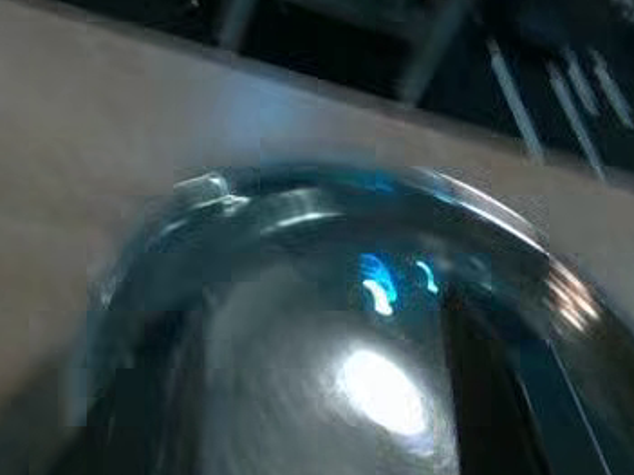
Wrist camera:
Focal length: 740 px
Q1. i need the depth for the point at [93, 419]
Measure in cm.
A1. around 7.8 centimetres

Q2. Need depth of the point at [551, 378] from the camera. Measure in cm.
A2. around 8.2 centimetres

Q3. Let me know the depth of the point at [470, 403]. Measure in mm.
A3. around 94 millimetres

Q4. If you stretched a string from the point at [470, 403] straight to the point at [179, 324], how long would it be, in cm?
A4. around 3.8 centimetres

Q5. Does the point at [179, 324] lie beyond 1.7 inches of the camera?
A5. yes

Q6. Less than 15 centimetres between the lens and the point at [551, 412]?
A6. yes

